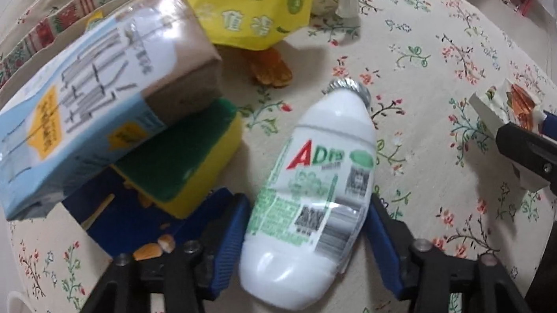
Query: For a two-finger grasp, how wide is the white plastic bottle (centimetres)? Answer in JSON.
Result: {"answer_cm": 4.8}
